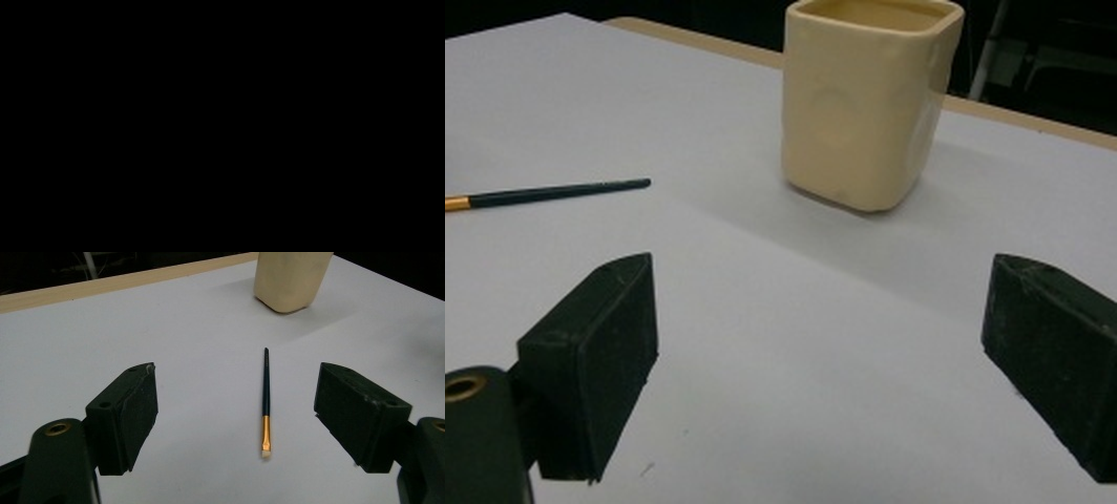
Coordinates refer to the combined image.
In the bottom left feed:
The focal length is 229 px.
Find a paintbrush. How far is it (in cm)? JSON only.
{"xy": [266, 404], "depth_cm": 23.5}
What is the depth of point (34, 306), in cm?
36.3
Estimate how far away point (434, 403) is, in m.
0.263
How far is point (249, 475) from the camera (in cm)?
19.0
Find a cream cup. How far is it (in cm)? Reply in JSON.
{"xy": [290, 278], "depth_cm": 31.5}
